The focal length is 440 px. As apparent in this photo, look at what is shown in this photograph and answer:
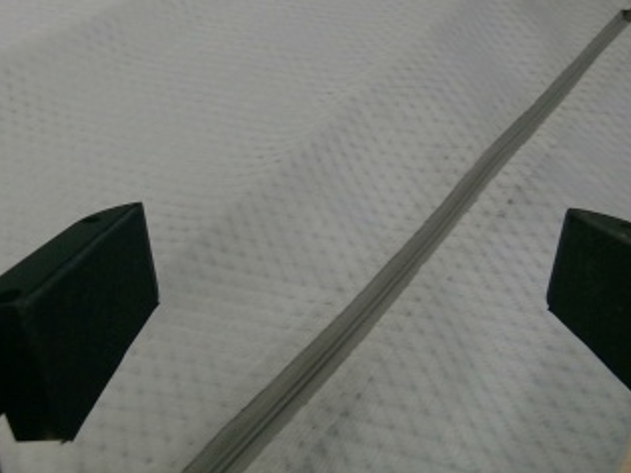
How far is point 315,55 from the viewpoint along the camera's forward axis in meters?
0.244

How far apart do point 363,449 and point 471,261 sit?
0.264 ft

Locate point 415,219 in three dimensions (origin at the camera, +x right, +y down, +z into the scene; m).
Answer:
(0.042, -0.007, 0.181)

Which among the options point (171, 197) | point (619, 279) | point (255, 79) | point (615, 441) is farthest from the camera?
point (255, 79)

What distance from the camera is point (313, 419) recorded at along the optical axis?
0.458 ft

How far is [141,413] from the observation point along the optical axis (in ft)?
0.462

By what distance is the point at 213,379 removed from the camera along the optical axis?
147mm

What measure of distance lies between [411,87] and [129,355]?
18.2 cm

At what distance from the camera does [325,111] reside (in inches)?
8.57

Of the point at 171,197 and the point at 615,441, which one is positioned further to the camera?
the point at 171,197

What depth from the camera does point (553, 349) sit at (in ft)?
0.495

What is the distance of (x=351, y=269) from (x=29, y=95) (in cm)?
19.8

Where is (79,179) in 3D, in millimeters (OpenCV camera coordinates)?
(-107, -26, 196)

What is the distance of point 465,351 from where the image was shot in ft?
0.493

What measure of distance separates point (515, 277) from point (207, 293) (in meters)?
0.118

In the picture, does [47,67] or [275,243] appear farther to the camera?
[47,67]

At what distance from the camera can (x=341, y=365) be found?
0.489ft

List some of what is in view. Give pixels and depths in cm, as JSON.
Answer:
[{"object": "zip", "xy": [399, 285], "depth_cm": 16.5}]
